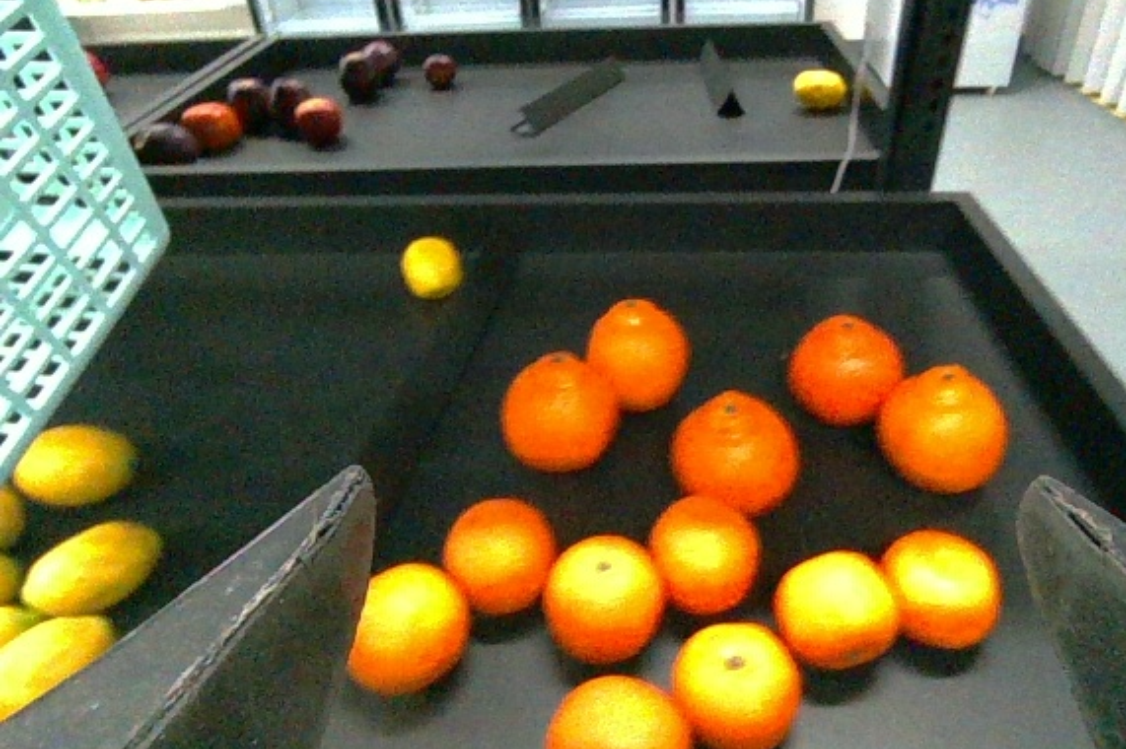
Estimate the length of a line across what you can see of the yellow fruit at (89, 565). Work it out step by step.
True span ≈ 5.4 cm
Edge pixels: (75, 537), (110, 606)
Apparent span = √((110 − 75)² + (606 − 537)²) = 77 px
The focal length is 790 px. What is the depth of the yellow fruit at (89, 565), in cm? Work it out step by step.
Depth = focal length × true span / apparent span = 790 × 5.4 / 77 = 55.4 cm
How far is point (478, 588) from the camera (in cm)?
52.3
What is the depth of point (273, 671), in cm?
7.6
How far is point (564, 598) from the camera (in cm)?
49.4
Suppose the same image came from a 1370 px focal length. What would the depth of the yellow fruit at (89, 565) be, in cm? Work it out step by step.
Depth = focal length × true span / apparent span = 1370 × 5.4 / 77 = 96.1 cm
